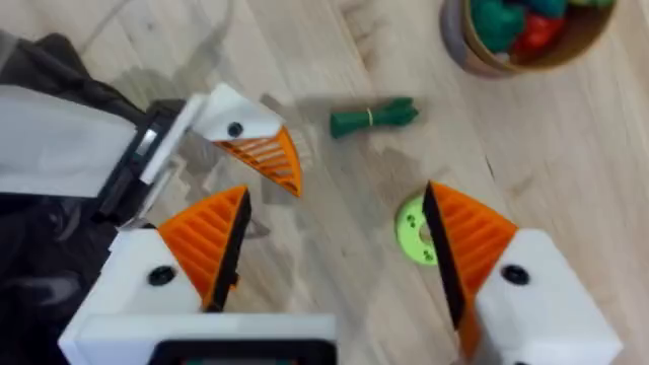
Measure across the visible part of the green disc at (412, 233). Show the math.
Physical size ≈ 7.9 cm
Edges: (406, 201), (419, 263)
Size in the image = sqrt((419 - 406)^2 + (263 - 201)^2) = 63 px
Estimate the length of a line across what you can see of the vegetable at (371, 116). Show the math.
Physical size ≈ 9.9 cm
Edges: (329, 124), (415, 109)
Size in the image = sqrt((415 - 329)^2 + (124 - 109)^2) = 87 px
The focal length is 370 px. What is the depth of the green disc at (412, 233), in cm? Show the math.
Distance from the camera = focal length * physical size / size in the image = 370 * 7.9 / 63 = 46.4 cm
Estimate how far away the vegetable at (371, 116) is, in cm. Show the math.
Distance from the camera = focal length * physical size / size in the image = 370 * 9.9 / 87 = 42.1 cm
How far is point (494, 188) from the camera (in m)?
0.467
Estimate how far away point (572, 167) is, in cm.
46.6
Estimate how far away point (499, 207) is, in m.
0.474
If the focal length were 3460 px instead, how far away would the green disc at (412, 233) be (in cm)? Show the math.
Distance from the camera = focal length * physical size / size in the image = 3460 * 7.9 / 63 = 433.9 cm
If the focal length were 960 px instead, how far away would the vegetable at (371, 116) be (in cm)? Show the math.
Distance from the camera = focal length * physical size / size in the image = 960 * 9.9 / 87 = 109.2 cm
